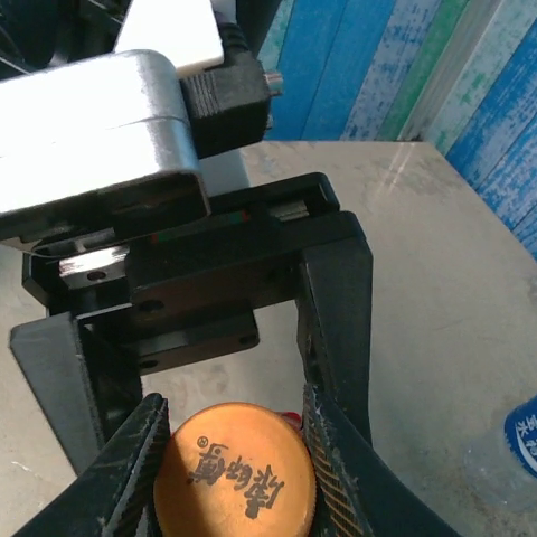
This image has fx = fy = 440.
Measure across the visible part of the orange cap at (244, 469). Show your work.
Real size: about 2.2 cm
Edges: (160, 469), (312, 469)
Size in pixels = 312 - 160 = 152 px
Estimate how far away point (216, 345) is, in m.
0.167
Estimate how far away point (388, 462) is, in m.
0.393
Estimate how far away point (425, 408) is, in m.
0.434
